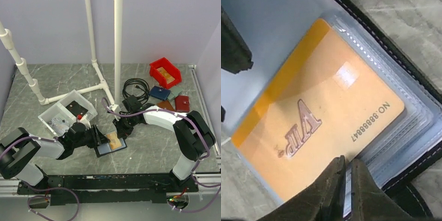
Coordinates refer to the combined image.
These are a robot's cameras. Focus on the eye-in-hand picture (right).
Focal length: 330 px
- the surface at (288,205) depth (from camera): 90 millimetres
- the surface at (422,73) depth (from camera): 145 millimetres
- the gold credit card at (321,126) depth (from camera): 153 millimetres
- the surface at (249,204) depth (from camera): 213 millimetres
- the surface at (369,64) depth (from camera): 140 millimetres
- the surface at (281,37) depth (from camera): 162 millimetres
